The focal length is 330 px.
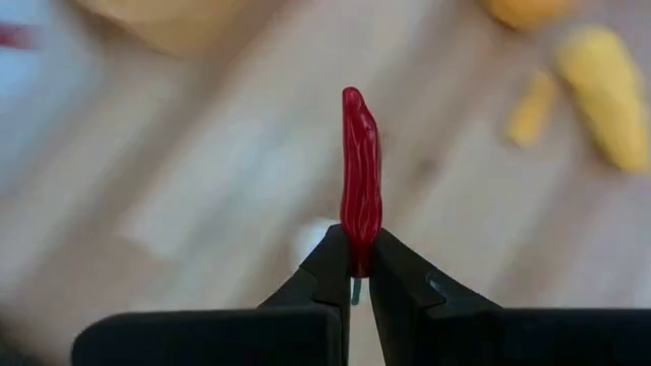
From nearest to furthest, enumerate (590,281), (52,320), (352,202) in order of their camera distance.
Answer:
1. (352,202)
2. (52,320)
3. (590,281)

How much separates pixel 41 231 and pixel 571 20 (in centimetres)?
47.2

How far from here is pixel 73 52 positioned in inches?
9.89

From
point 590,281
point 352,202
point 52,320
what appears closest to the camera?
point 352,202

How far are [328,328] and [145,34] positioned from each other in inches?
10.71

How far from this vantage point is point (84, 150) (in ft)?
0.821

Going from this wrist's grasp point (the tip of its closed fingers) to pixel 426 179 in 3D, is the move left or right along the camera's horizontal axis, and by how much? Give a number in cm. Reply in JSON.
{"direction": "right", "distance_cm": 7.0}

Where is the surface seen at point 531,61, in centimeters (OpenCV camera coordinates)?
(17.8, -11.0, 28.7)

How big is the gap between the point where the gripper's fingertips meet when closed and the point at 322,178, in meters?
0.157

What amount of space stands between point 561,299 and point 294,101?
275mm

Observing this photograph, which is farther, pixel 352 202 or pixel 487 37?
pixel 487 37

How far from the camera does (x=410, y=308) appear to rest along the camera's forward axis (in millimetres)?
61

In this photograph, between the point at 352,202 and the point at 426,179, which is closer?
the point at 352,202

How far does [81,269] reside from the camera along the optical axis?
9.57 inches

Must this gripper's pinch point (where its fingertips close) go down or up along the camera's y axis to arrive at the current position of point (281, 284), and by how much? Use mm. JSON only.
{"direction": "down", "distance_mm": 56}

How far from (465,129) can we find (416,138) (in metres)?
0.043

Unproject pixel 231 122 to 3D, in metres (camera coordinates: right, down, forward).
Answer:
(-0.077, -0.051, 0.262)

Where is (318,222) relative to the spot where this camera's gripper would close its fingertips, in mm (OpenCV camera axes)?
(-18, 9, 151)

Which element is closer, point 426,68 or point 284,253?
point 284,253

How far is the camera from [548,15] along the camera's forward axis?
0.258 m

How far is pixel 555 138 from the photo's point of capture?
0.927 ft

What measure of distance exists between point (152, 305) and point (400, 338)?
9.33 inches

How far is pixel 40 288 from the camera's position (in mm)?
240

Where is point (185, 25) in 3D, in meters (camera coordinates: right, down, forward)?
(-0.099, -0.111, 0.226)

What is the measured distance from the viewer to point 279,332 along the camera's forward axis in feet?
0.117

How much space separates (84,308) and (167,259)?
0.223 feet

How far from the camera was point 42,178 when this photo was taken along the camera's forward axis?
246 millimetres
